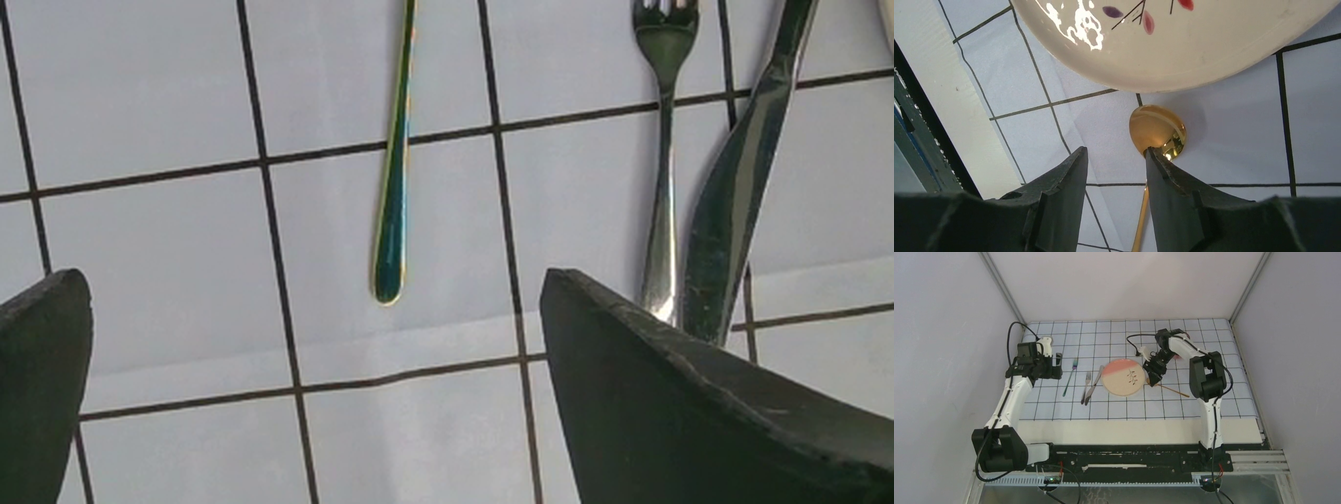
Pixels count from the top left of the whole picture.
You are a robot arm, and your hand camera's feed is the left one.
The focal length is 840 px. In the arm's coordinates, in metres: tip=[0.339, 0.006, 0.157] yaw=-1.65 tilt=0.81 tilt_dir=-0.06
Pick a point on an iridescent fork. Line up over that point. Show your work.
Iridescent fork: pixel (406, 67)
Going straight down, the gripper lands at: (328, 207)
Gap right in the picture ≈ 0.027 m
Gap up in the picture ≈ 0.048 m
Picture right, in the arm's axes = (cos(yaw), sin(yaw)) = (cos(-1.65), sin(-1.65)) = (-0.079, -0.997)
Picture up, in the arm's axes = (-sin(yaw), cos(yaw)) = (0.997, -0.079)
Move = gap right * picture right + gap up * picture up = 0.027 * (-0.079, -0.997) + 0.048 * (0.997, -0.079) = (0.046, -0.031) m
Goal = tip + move = (0.339, 0.006) + (0.046, -0.031) = (0.385, -0.025) m
Length of the move = sqrt(0.046^2 + (-0.031)^2) = 0.055 m
Lined up before moving (within 0.02 m)? 0.055 >= 0.02, so no
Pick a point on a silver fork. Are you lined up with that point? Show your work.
Silver fork: pixel (668, 67)
Going straight down, the gripper lands at: (328, 207)
Gap right in the picture ≈ 0.117 m
Gap up in the picture ≈ 0.047 m
Picture right, in the arm's axes = (cos(yaw), sin(yaw)) = (cos(-1.65), sin(-1.65)) = (-0.079, -0.997)
Picture up, in the arm's axes = (-sin(yaw), cos(yaw)) = (0.997, -0.079)
Move = gap right * picture right + gap up * picture up = 0.117 * (-0.079, -0.997) + 0.047 * (0.997, -0.079) = (0.038, -0.120) m
Goal = tip + move = (0.339, 0.006) + (0.038, -0.120) = (0.377, -0.114) m
Length of the move = sqrt(0.038^2 + (-0.120)^2) = 0.126 m
Lined up (within 0.02 m)? 0.126 >= 0.02, so no
